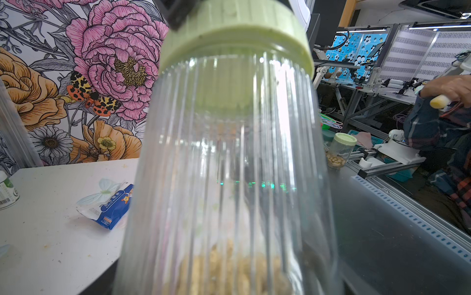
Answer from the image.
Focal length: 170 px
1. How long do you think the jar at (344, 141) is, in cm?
13.8 centimeters
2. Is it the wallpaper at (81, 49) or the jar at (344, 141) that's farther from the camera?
the jar
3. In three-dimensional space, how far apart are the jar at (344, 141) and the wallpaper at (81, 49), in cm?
94.4 centimeters
